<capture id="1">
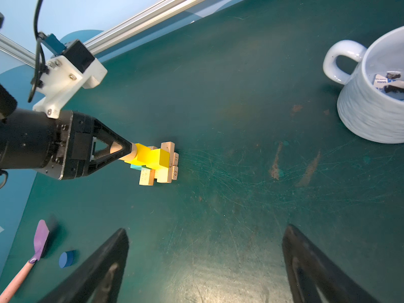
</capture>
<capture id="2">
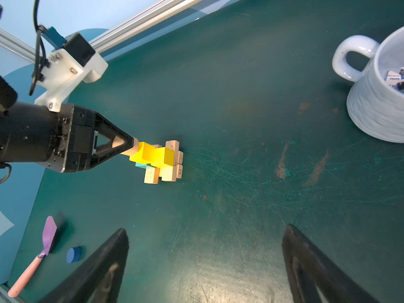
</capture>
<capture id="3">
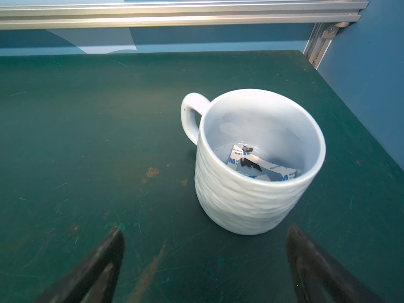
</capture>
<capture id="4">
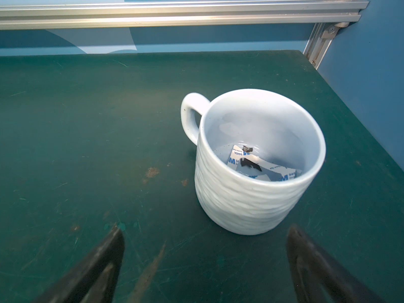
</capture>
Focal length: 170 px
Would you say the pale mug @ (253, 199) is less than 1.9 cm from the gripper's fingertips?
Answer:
no
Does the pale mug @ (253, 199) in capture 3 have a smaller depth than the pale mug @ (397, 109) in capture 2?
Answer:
yes
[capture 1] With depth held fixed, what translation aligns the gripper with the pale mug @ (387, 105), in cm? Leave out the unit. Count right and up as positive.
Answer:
(18.9, 3.8)
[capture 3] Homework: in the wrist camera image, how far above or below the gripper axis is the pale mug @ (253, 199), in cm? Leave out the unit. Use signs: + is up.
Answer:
0.4
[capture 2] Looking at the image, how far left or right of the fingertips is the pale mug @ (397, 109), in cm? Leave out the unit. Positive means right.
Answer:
19.9
